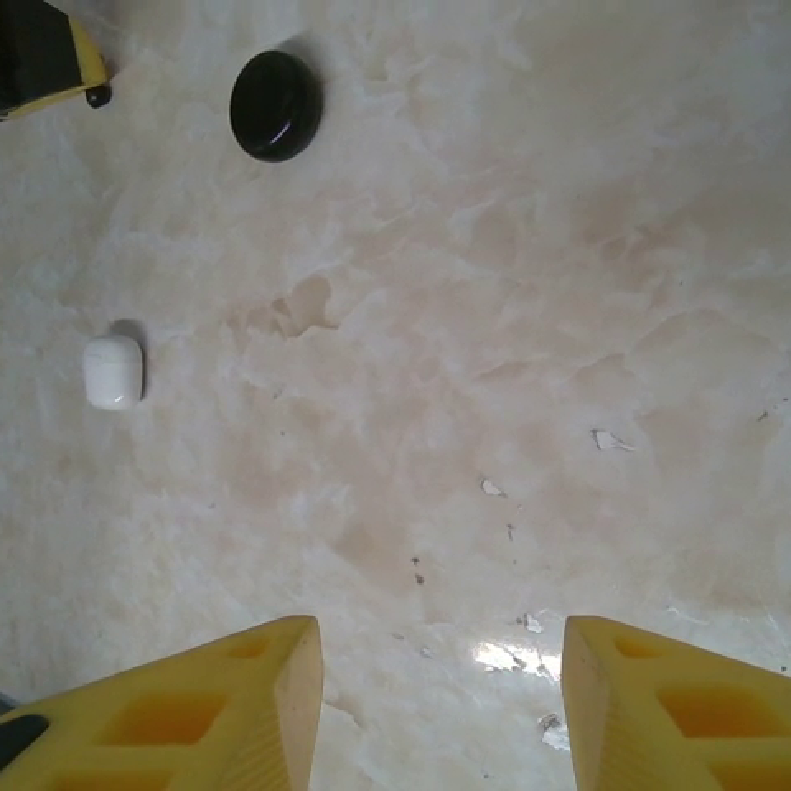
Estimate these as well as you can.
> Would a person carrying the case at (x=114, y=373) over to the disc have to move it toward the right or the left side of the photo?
right
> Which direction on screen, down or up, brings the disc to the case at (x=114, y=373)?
down
